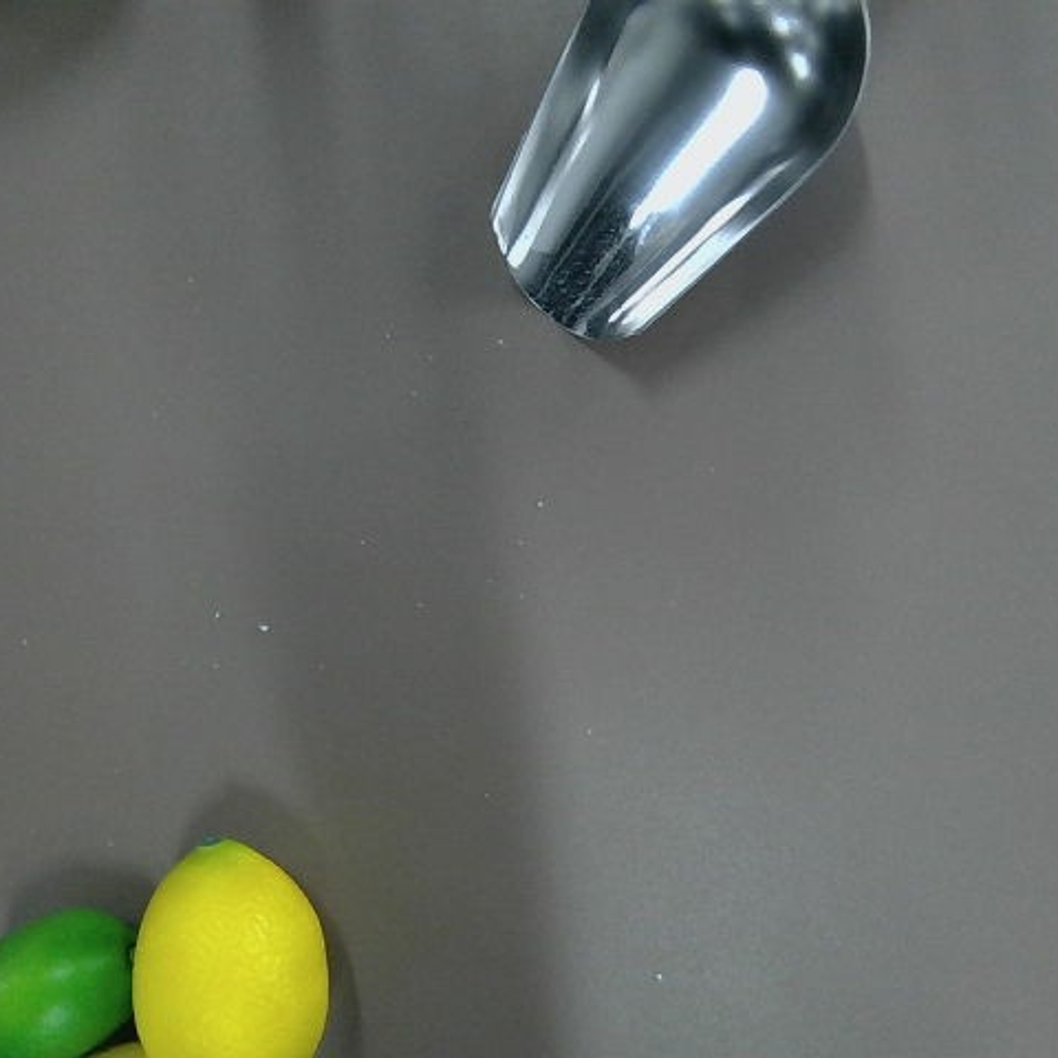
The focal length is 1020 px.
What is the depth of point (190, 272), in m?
0.403
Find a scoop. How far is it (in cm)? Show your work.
Location: (699, 133)
Endpoints: (550, 82), (786, 201)
Span in pixels = √((786 - 550)² + (201 - 82)²) = 264 px
Real span ≈ 9.3 cm
Depth = focal length · real span / span in pixels = 1020 · 9.3 / 264 = 35.9 cm
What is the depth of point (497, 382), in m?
0.390
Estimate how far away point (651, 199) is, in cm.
36.1
